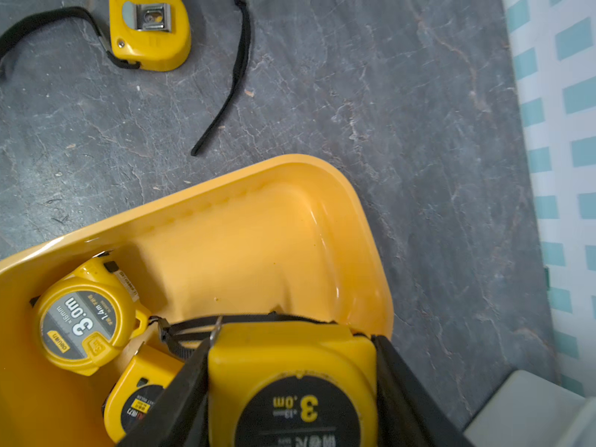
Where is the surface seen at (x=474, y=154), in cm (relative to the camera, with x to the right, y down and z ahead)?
(21.0, -7.7, 30.1)

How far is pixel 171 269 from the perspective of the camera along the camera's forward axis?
20.6 centimetres

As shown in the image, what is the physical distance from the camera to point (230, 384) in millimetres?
75

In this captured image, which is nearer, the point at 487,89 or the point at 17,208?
the point at 17,208

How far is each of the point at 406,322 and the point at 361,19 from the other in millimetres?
303

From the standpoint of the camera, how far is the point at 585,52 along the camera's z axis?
0.282 metres

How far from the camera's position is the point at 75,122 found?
0.188 meters

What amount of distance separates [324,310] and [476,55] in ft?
1.089

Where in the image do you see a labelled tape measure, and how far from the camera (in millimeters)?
(83,321), 163 millimeters

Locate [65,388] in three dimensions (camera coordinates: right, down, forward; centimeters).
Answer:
(-16.3, 10.7, 17.4)

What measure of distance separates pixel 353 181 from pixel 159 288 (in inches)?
7.87

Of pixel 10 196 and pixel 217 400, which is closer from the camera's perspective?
pixel 217 400

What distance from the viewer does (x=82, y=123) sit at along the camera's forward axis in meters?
0.190

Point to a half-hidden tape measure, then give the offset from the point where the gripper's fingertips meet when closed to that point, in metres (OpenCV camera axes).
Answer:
[138,399], offset (-0.112, 0.068, 0.082)

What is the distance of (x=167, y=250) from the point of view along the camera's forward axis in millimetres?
204

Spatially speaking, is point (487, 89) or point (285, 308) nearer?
point (285, 308)

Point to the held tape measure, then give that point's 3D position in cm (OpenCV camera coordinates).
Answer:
(297, 386), at (0.0, 4.5, 7.6)

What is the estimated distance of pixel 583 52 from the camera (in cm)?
28.3

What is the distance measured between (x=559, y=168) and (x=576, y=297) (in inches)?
6.40

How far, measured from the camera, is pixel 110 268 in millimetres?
175
